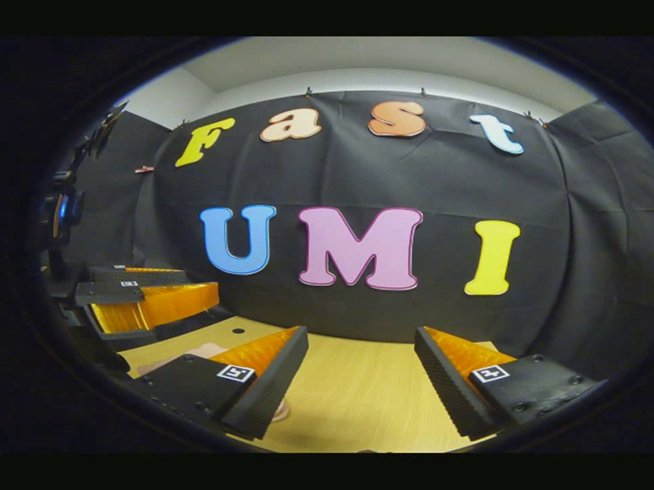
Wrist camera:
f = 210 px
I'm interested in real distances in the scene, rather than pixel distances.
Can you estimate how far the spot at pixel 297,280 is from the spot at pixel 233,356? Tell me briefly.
It comes to 0.599 meters.
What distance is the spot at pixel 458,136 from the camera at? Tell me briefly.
0.470 meters from the camera.
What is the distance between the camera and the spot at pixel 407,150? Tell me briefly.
0.531 meters, roughly.
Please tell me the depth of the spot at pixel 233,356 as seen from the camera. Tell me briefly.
0.089 meters from the camera.
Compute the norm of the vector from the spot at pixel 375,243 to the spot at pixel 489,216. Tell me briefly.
Just about 0.386 meters.
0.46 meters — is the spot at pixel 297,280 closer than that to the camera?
nope
